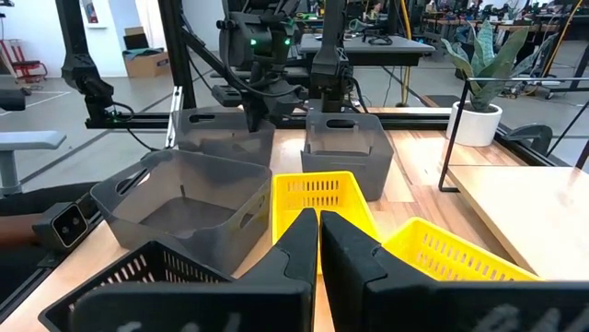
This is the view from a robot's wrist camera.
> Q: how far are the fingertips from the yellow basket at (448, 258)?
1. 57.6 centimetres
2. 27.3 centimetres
2
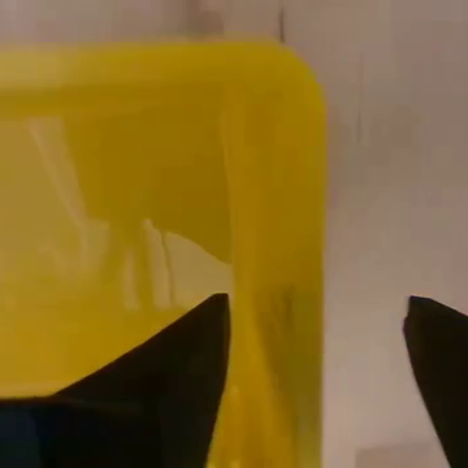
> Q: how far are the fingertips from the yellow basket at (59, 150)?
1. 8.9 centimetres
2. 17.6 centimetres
1
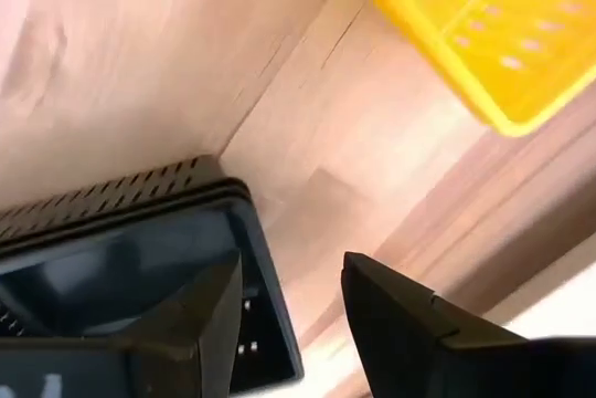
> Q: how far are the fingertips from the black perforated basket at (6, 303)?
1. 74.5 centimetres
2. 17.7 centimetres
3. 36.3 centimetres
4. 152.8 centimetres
2
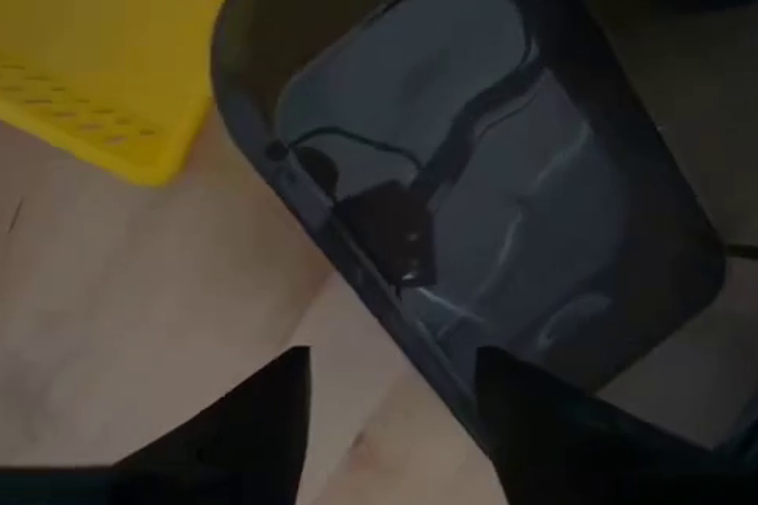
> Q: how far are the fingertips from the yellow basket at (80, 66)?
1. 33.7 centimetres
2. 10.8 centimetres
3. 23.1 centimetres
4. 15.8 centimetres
4
